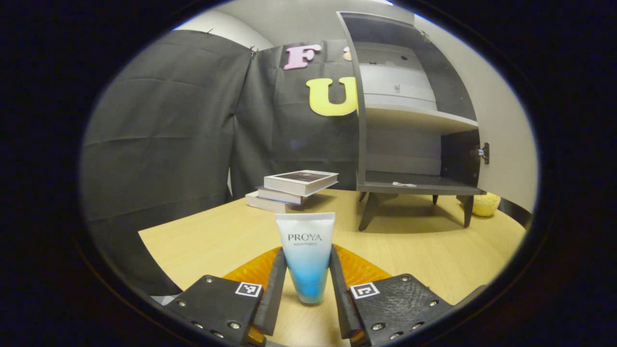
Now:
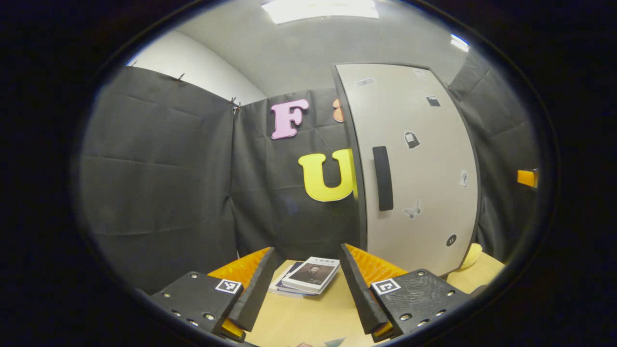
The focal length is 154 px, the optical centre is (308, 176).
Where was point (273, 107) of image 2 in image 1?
[288, 49]
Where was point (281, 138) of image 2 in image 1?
[293, 68]
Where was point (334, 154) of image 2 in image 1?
[341, 79]
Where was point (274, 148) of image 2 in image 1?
[285, 75]
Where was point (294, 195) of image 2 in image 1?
[298, 110]
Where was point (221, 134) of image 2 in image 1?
[237, 66]
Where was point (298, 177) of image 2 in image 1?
[304, 95]
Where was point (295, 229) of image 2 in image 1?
[293, 143]
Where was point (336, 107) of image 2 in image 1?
[346, 51]
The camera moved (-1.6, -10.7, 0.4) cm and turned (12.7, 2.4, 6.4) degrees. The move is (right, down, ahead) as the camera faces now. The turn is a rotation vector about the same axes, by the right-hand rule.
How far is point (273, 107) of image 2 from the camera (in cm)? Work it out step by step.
Match in image 1: (288, 49)
Lens distortion: too large to triangulate
Depth by eye ≈ 31.8 cm
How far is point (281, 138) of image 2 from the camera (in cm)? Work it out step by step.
Match in image 1: (293, 68)
Lens distortion: too large to triangulate
Depth by eye ≈ 29.8 cm
